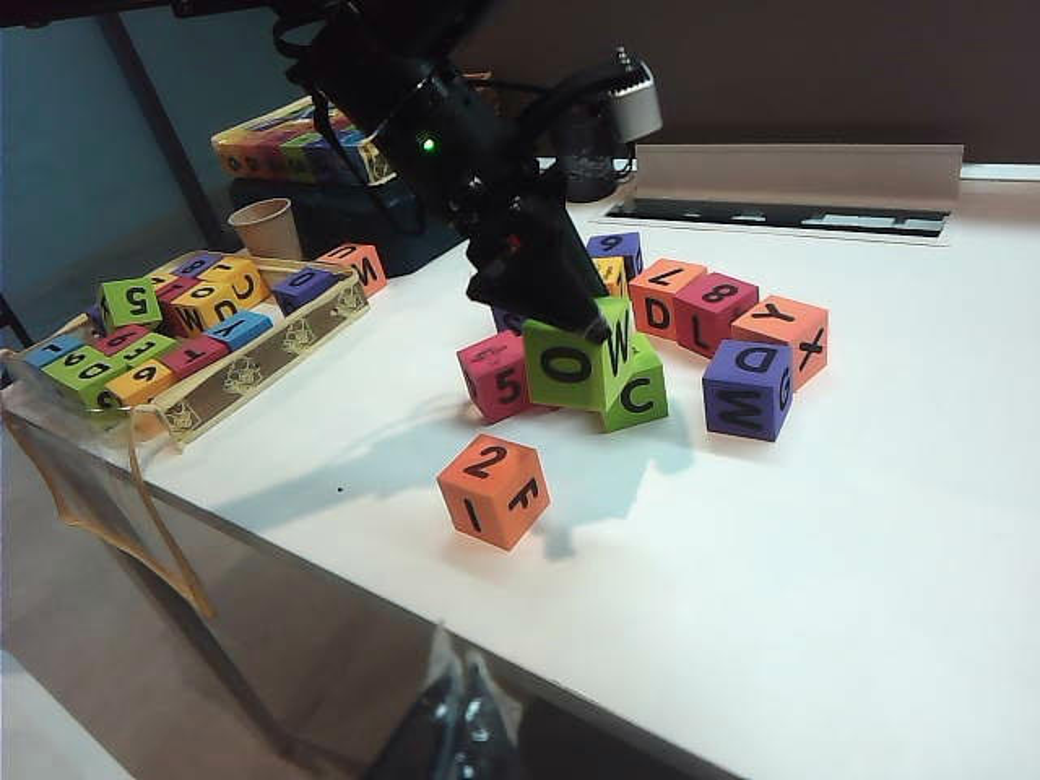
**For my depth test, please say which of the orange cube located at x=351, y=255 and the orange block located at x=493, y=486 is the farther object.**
the orange cube

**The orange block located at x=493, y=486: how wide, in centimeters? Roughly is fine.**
8 centimeters

